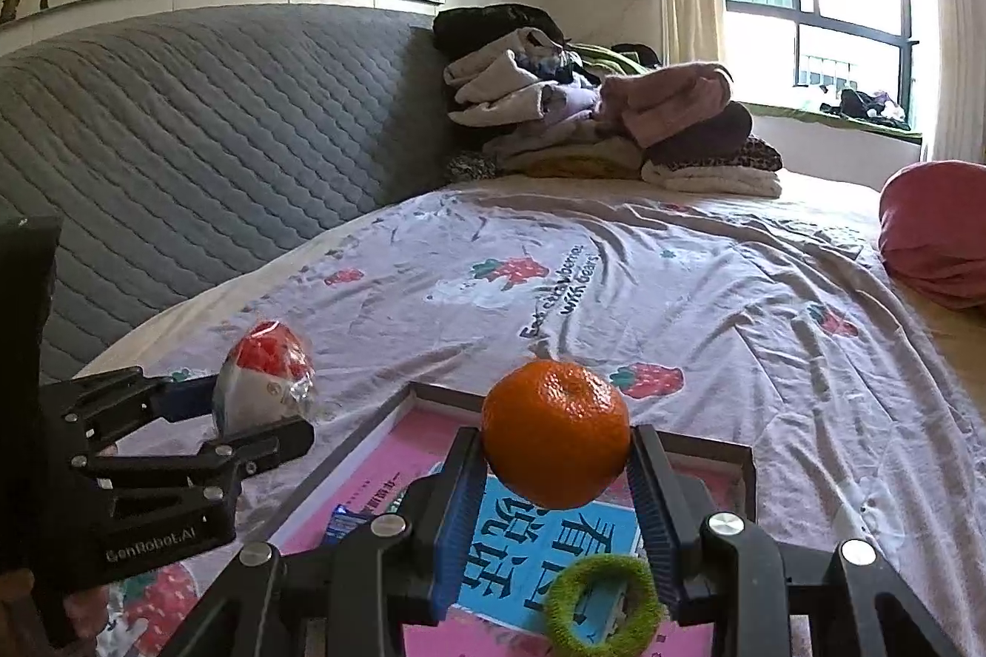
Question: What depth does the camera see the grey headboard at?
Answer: 59.2 cm

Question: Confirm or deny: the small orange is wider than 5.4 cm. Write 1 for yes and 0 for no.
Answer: 0

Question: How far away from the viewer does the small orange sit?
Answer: 10.6 cm

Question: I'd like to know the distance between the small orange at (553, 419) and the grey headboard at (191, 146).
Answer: 90.9 cm

